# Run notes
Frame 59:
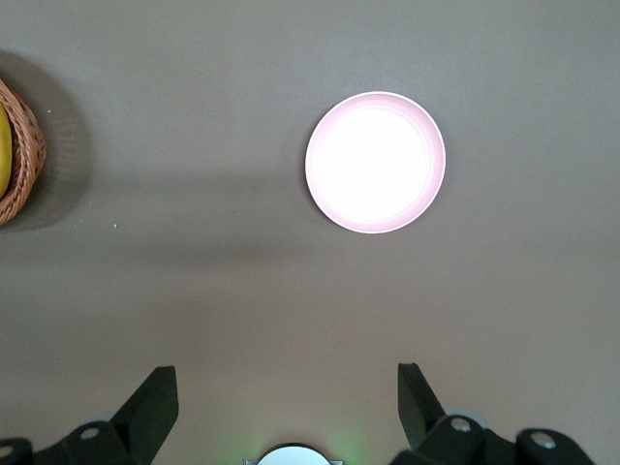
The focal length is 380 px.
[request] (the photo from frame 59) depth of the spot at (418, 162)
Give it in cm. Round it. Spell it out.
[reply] Fifty-four centimetres
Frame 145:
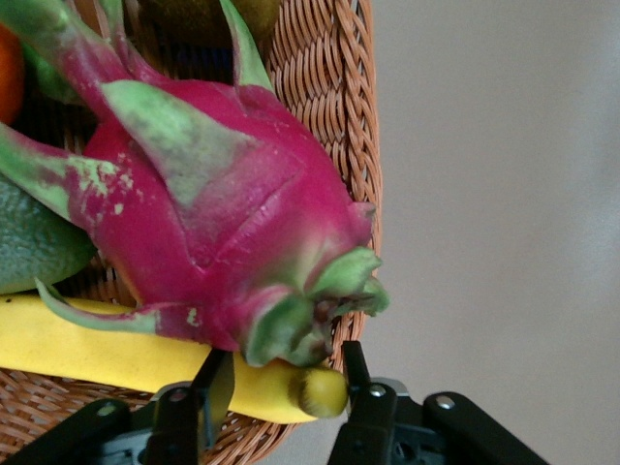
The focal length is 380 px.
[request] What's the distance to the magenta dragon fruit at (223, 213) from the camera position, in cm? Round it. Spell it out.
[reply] Eleven centimetres
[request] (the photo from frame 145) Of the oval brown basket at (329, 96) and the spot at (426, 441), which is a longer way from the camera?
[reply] The oval brown basket at (329, 96)
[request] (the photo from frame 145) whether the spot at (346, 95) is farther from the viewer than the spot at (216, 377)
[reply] Yes
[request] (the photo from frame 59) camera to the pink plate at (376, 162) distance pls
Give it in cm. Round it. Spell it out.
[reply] Fifty-four centimetres
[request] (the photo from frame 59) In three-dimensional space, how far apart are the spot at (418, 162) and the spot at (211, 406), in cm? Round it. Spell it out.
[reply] Fifty-four centimetres
